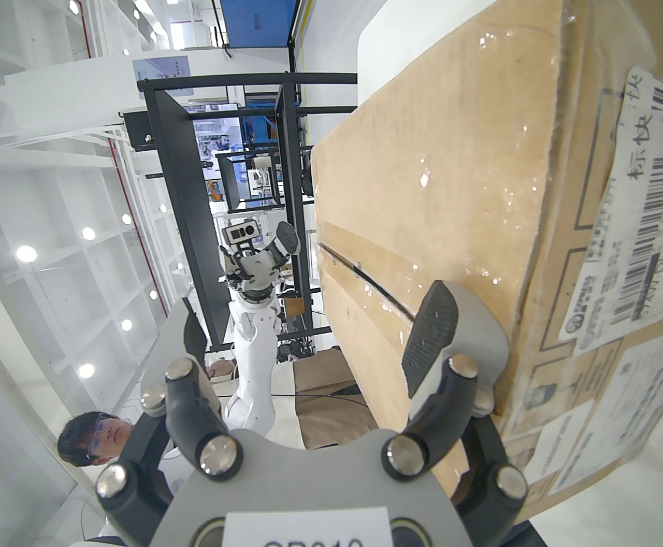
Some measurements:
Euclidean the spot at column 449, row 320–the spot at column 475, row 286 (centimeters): 1.5
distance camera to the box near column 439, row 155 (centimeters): 9.1
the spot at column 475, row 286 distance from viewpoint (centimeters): 8.5
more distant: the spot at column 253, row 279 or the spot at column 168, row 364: spot at column 253, row 279
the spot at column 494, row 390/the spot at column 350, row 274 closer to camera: spot at column 494, row 390
